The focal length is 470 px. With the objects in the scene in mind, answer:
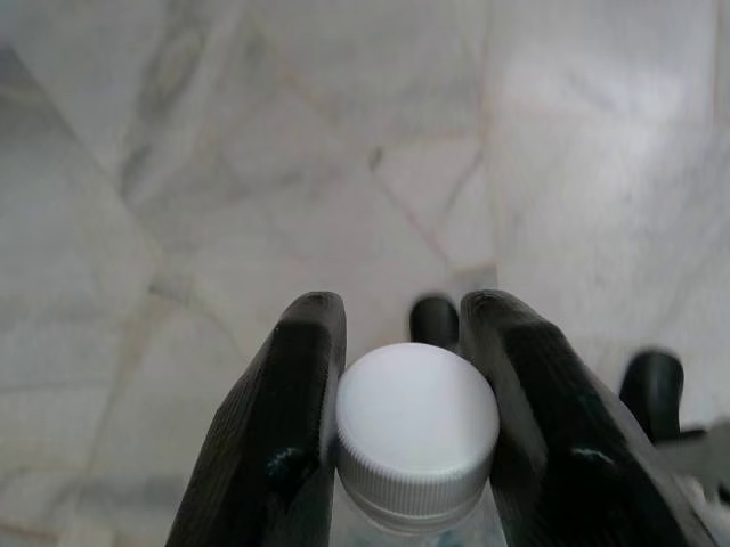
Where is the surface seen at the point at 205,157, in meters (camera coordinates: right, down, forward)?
(-0.255, -0.177, 0.725)

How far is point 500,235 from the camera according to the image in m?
0.659

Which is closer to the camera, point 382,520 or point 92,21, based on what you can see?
point 382,520

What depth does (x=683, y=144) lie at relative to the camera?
2.145 ft

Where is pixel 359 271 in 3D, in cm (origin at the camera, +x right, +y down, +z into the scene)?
(-1.3, 0.1, 67.1)

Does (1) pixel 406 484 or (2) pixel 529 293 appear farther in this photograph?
(2) pixel 529 293

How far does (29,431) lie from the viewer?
2.473ft

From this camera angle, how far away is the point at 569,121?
66.9cm

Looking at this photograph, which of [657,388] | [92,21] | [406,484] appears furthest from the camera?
[92,21]

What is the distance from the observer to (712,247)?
0.637 metres

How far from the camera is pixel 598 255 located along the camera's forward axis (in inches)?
25.47

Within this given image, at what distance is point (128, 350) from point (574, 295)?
0.673 metres

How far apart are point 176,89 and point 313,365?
0.829 meters

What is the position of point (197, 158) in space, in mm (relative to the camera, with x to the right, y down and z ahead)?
(-270, -177, 730)

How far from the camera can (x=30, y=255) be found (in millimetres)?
814

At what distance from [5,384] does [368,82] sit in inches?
30.55

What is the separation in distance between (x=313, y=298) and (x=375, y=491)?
36 millimetres

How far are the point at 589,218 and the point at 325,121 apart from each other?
1.339 feet

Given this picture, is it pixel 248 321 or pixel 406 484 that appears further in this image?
pixel 248 321

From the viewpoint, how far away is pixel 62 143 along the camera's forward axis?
32.95 inches

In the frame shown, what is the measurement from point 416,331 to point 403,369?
1.894ft

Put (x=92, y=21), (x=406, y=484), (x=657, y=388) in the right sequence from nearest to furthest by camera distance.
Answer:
1. (x=406, y=484)
2. (x=657, y=388)
3. (x=92, y=21)

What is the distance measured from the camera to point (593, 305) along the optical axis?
2.103 ft
